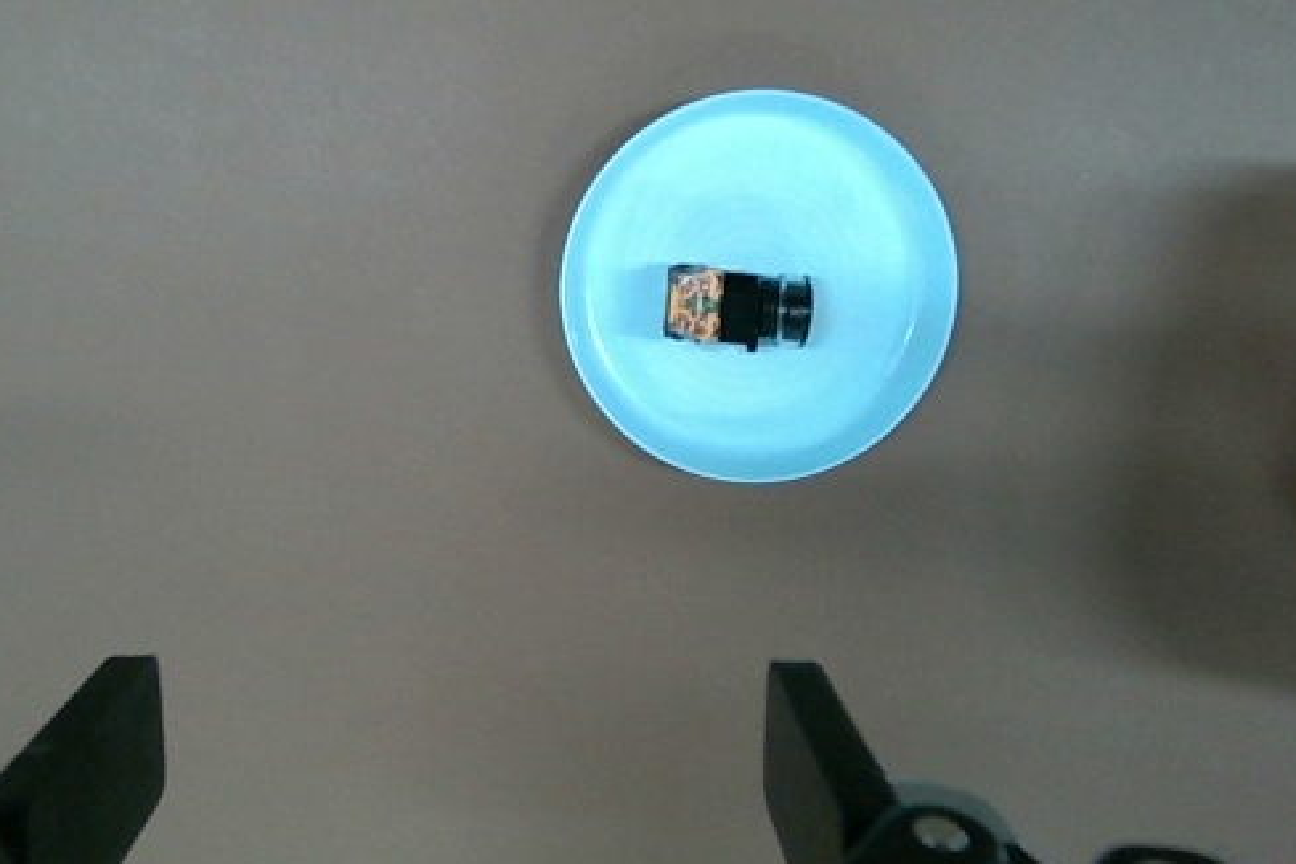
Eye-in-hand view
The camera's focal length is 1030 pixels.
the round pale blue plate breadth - 19 cm
